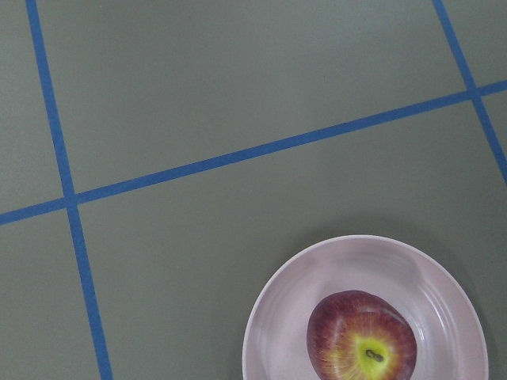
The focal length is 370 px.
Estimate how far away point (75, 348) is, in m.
0.323
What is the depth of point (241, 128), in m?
0.356
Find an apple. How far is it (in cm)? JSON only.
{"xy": [360, 340], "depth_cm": 25.9}
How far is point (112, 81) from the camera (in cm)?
36.0
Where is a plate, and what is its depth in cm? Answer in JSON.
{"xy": [383, 267], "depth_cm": 33.1}
